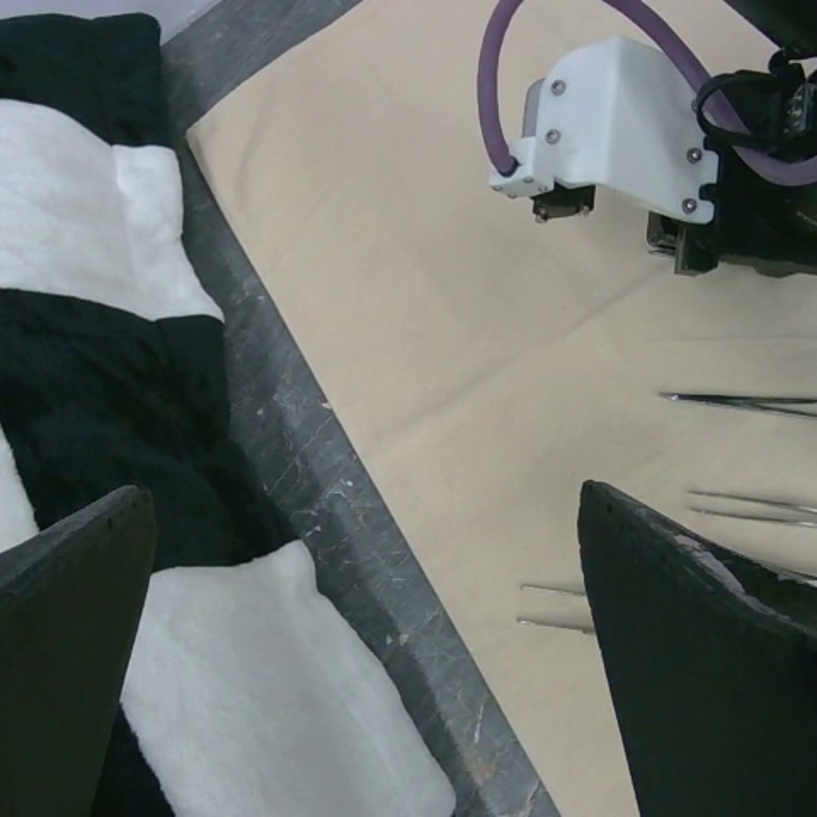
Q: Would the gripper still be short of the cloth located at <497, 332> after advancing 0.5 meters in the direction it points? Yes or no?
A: No
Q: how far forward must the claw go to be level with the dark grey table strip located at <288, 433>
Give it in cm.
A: 19.3 centimeters
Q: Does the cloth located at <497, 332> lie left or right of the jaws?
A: Right
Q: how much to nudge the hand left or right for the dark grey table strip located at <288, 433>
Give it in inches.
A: 1.9 inches to the left
